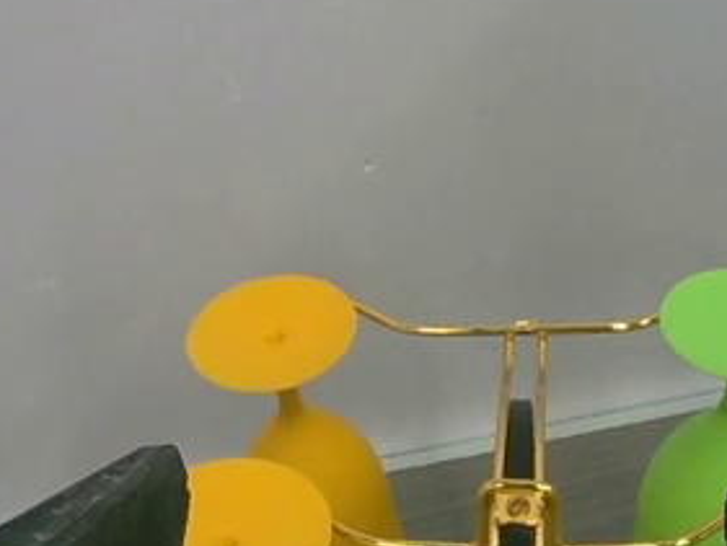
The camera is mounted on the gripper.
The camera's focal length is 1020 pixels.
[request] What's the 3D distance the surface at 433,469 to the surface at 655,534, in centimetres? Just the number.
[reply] 25.9
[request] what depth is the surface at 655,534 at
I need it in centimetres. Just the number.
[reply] 47.6
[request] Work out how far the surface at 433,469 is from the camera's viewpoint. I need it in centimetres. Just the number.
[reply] 71.8
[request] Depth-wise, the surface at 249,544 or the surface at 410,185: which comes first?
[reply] surface at 249,544
